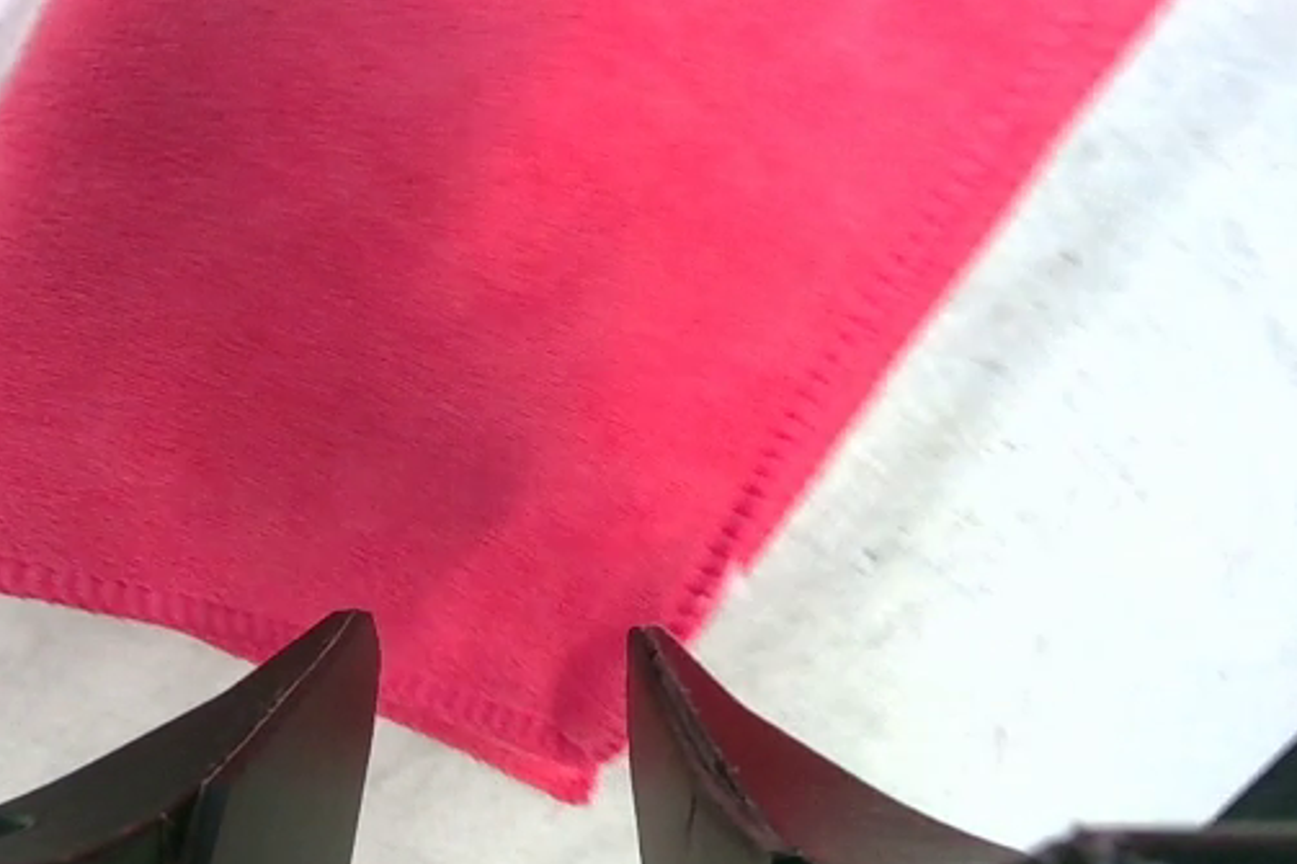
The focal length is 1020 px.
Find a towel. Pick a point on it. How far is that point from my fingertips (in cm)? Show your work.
Where the fingertips would meet: at (496, 644), depth ~ 14.9 cm
Towel: at (437, 264), depth ~ 16.0 cm
Ahead = object depth - fingertip depth = 16.0 - 14.9 = 1.1 cm
Right of the fingertips ~ -1.0 cm
Down from the fingertips ~ -5.9 cm
Distance = sqrt(ahead**2 + right**2 + down**2) = sqrt(1.1**2 + (-1.0)**2 + (-5.9)**2) = 6.1 cm
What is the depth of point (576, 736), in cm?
20.8
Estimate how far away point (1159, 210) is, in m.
0.20
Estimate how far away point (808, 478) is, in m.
0.20
